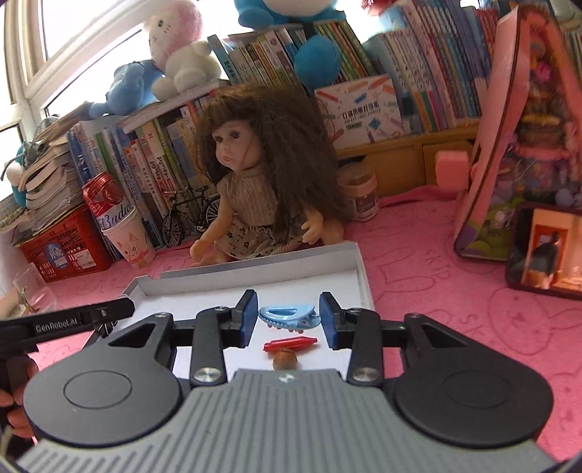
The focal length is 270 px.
what's the real distance the spot at pixel (208,139) to the spot at pixel (420,108) Straight line: 310 mm.
what's the real distance the spot at pixel (335,193) to the spot at pixel (160,285) Straight line: 259 mm.
what's the real distance the spot at pixel (399,138) to the spot at pixel (196,233) Straight line: 376 mm.
How far into the scene is the spot at pixel (196,233), counting from the camera? Depth: 469 mm.
What's the camera depth reading for the spot at pixel (420,108)? That's 344 mm.
Where along the depth axis is the spot at pixel (160,285), counting from the camera? About 333 mm from the camera.
From this vantage point, how far off is the spot at pixel (235,321)? The depth is 97 mm.
How far does the spot at pixel (335,193) lie from the point of view of this shot? About 328 mm.
